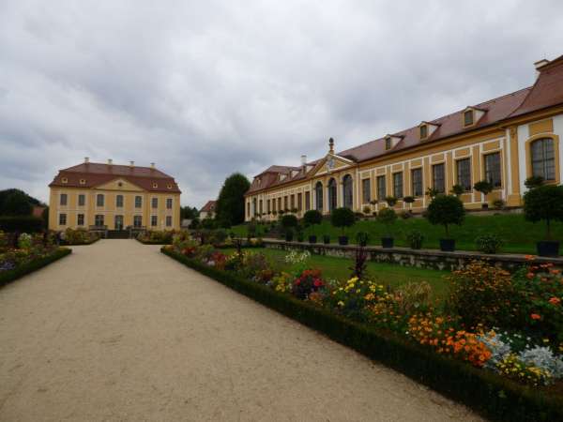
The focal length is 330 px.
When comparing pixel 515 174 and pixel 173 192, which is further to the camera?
pixel 173 192

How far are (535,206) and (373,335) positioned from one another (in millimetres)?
8500

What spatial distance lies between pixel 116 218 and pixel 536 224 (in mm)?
50854

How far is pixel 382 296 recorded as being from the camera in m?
4.75

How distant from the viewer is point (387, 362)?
3666mm

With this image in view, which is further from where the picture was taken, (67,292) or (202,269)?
(202,269)

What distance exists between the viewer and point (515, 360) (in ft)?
9.37

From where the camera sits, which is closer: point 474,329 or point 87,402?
point 87,402

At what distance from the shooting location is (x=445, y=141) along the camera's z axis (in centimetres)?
2323

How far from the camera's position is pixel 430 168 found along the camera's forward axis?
2448 cm

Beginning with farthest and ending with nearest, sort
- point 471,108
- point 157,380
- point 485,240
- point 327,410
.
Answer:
point 471,108, point 485,240, point 157,380, point 327,410

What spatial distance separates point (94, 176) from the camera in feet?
162

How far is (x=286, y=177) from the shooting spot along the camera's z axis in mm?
45844

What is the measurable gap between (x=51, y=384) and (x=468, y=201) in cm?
2327

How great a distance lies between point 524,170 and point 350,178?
620 inches

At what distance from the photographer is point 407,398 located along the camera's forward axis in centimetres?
300

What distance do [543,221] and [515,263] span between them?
8.16 meters

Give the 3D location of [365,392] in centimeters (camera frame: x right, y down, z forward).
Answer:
(80, 172, 310)

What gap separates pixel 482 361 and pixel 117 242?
34.2 m

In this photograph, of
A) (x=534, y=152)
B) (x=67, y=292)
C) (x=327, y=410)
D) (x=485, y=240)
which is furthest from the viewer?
(x=534, y=152)

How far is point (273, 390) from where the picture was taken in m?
3.09

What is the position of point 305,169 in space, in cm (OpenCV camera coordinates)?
(305, -533, 4169)

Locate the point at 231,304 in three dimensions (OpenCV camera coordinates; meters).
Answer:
(-1.01, 1.88, 6.59)
